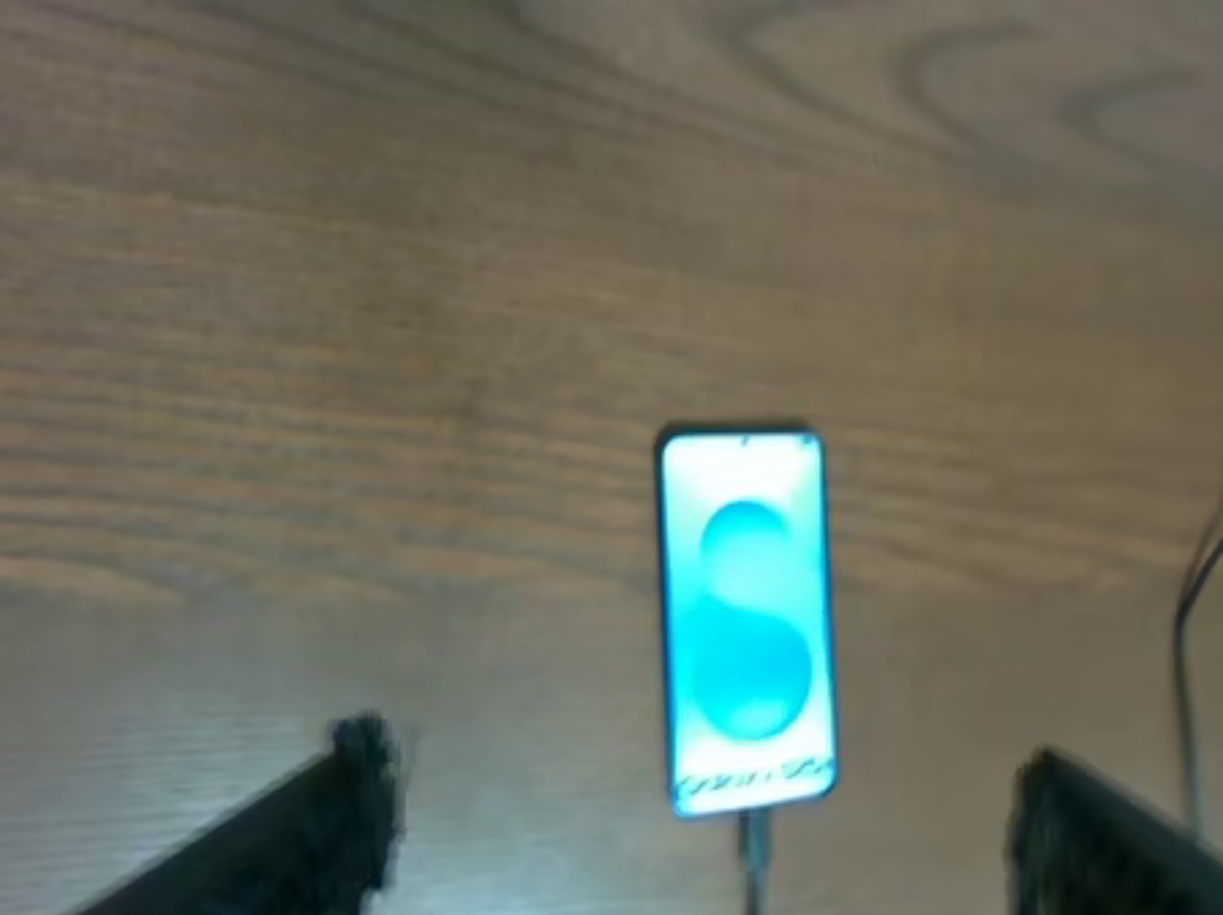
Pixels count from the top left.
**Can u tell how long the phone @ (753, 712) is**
About 159 mm

